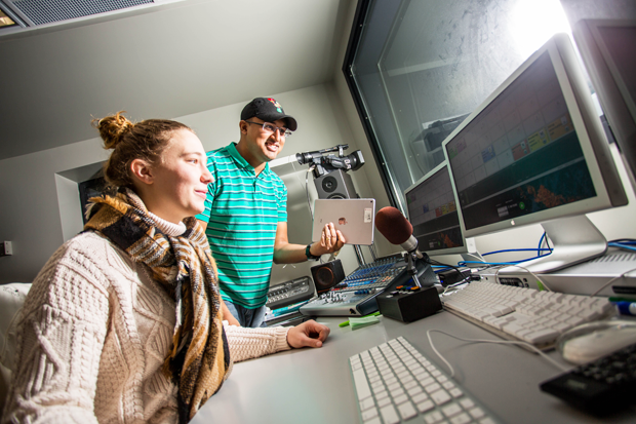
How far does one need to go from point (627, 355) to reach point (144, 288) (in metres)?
0.82

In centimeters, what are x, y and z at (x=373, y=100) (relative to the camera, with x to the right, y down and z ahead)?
(43, -85, 243)

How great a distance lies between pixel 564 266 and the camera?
0.73m

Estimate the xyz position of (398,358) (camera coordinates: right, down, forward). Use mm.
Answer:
(141, 258, 560)

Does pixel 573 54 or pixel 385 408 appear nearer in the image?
pixel 385 408

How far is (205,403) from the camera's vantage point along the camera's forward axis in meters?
0.69

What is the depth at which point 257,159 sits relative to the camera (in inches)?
74.5

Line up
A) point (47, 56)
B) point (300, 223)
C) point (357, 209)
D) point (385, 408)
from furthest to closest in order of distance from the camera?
point (300, 223) > point (47, 56) > point (357, 209) > point (385, 408)

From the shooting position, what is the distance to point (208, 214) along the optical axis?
5.25 feet

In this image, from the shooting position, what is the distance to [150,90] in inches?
95.9

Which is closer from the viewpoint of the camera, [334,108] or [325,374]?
[325,374]

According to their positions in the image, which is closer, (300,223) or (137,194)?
(137,194)

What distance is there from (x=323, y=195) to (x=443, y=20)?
1202mm

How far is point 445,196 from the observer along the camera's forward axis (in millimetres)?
1326

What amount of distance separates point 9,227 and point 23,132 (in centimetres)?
91

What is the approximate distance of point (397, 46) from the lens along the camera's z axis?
1969 mm

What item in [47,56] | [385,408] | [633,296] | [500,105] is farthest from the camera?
[47,56]

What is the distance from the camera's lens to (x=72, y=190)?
305 cm

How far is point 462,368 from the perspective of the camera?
47 cm

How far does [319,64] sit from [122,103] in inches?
63.0

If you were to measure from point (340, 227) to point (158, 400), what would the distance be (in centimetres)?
99

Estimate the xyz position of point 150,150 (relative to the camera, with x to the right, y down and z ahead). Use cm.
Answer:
(-47, -17, 89)

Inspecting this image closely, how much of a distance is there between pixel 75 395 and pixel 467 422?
0.59 meters
